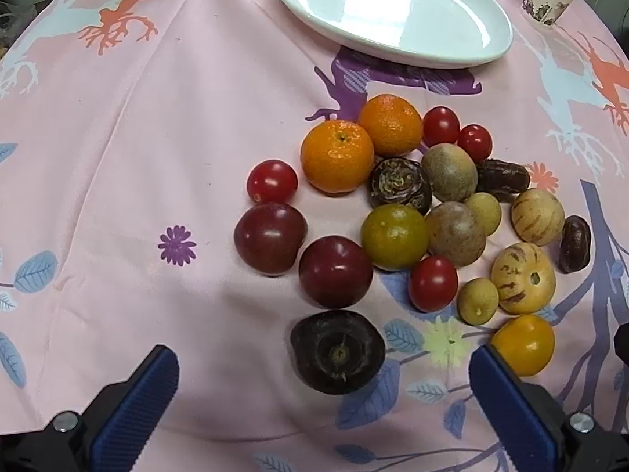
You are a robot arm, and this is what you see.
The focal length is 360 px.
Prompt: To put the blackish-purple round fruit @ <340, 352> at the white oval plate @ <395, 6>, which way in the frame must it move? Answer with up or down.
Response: up

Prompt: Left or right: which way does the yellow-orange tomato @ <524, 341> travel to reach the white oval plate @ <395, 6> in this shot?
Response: left

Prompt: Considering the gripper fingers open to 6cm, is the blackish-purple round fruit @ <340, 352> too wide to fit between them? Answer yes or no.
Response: no

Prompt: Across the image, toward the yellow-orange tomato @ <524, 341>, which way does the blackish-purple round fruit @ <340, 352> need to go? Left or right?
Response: right

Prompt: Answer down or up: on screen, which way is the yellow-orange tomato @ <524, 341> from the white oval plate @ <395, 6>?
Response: down

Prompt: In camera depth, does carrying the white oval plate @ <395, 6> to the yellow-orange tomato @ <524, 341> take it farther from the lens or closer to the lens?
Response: closer

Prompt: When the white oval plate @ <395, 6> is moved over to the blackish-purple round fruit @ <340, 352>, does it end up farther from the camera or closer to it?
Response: closer

